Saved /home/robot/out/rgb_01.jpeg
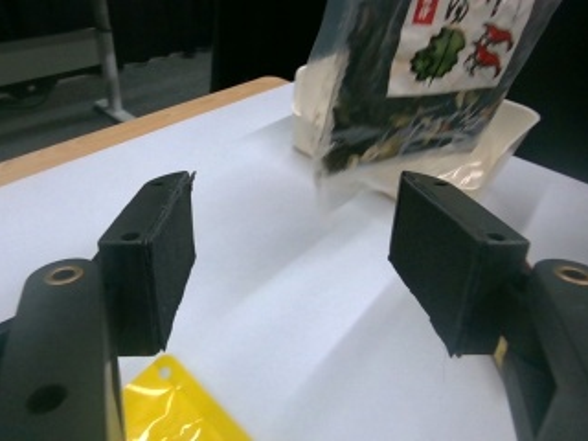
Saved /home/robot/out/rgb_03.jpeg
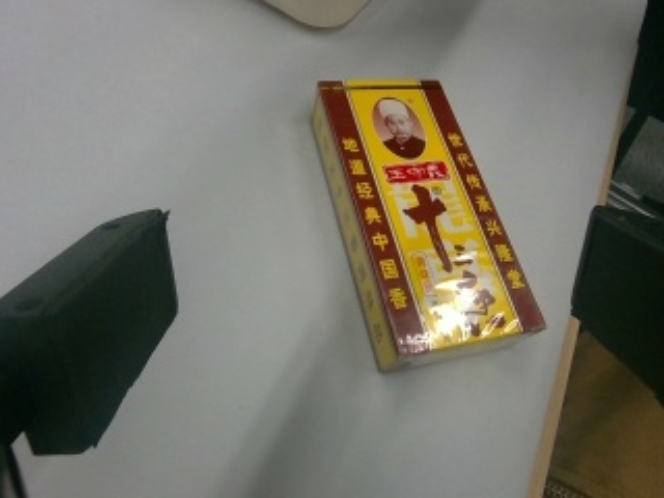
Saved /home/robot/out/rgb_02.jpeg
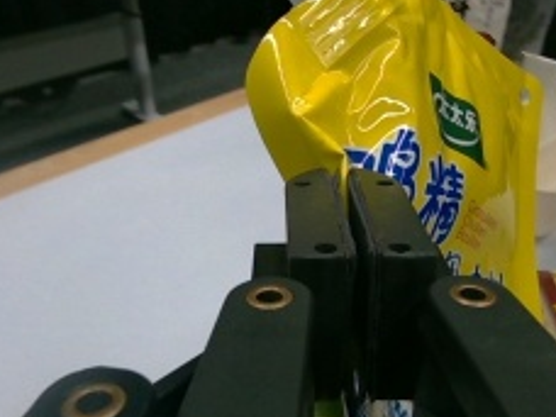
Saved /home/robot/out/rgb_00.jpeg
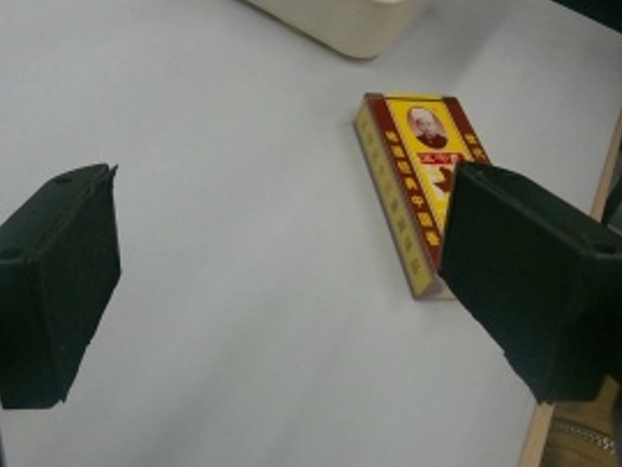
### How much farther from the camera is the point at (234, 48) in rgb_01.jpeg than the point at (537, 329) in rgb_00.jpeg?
134.2 cm

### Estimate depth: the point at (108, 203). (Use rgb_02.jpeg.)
44.8 cm

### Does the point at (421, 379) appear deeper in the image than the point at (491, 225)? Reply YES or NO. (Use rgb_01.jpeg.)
YES

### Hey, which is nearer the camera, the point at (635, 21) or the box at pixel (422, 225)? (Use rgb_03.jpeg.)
The box at pixel (422, 225)

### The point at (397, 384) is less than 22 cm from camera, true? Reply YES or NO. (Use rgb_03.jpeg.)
YES

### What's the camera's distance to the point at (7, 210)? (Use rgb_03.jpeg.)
16.3 cm

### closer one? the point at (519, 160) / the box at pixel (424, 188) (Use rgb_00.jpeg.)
The box at pixel (424, 188)

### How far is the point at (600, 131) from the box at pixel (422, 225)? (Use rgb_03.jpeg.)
16.2 cm

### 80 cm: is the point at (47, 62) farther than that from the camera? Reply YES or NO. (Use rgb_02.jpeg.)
YES

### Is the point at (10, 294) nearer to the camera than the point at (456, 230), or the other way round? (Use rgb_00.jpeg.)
The point at (10, 294)

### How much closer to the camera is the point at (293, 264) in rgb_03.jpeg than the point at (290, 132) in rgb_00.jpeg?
11.6 cm

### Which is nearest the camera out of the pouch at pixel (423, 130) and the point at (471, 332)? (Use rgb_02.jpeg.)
The point at (471, 332)

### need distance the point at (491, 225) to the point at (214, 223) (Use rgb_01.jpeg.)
30.5 cm

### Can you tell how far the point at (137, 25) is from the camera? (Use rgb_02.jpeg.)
178.1 cm

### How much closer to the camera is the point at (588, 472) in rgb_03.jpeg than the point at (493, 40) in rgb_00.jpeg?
22.5 cm

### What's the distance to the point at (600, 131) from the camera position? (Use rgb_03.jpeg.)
25.7 cm

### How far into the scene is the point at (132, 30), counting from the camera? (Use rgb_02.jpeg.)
178.4 cm

